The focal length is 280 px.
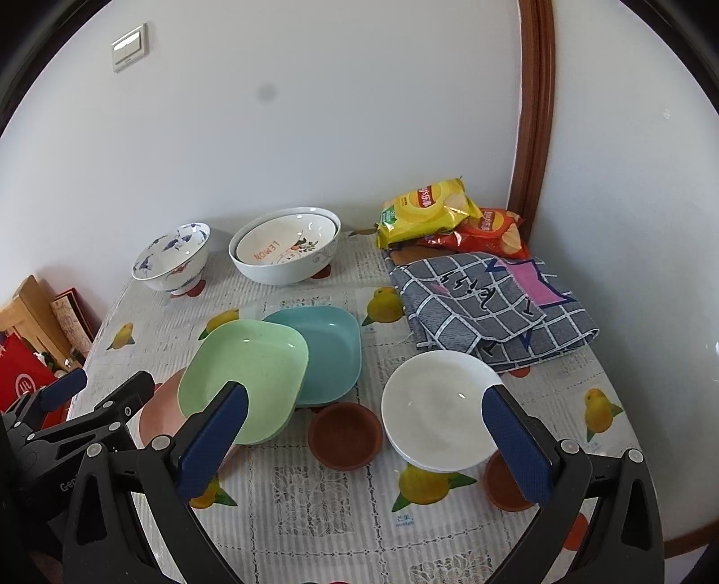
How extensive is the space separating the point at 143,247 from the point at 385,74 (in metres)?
0.646

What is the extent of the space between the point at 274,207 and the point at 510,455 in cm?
56.4

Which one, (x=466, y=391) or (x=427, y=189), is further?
(x=427, y=189)

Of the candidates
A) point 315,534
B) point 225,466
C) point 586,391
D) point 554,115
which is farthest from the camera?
point 554,115

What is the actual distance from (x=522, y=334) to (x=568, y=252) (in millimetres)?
310

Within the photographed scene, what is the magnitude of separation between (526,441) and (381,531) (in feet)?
0.689

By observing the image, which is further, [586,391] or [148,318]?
[148,318]

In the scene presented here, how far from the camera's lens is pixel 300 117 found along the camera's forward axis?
40.8cm

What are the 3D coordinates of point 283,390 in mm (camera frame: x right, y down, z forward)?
(-83, 85, 262)

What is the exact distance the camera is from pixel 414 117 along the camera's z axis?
438mm

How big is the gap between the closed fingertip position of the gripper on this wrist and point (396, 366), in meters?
0.205

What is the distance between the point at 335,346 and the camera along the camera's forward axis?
13.78 inches

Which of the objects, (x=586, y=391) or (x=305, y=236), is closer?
(x=586, y=391)

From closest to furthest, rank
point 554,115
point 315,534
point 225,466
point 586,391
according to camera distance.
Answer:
point 315,534 → point 225,466 → point 586,391 → point 554,115

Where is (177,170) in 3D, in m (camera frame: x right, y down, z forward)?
(-0.376, -0.272, 0.410)

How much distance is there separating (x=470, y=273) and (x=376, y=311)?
5.75 inches

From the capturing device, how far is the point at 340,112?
1.362 ft

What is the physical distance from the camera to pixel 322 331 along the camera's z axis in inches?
14.39

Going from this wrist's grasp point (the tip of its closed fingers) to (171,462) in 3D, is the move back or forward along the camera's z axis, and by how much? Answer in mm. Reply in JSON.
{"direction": "back", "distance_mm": 72}

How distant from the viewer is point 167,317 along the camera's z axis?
1.324 feet

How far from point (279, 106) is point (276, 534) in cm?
61.3

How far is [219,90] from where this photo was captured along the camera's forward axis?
32.8cm

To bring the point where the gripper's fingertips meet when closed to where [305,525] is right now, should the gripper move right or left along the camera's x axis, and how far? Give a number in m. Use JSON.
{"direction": "left", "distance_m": 0.058}

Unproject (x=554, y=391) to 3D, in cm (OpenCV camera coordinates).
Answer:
(24.0, 10.8, 28.0)

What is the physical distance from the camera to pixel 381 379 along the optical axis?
317 millimetres

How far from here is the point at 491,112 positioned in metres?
0.434

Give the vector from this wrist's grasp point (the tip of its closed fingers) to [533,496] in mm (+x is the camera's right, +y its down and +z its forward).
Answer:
(52, 23, -70)
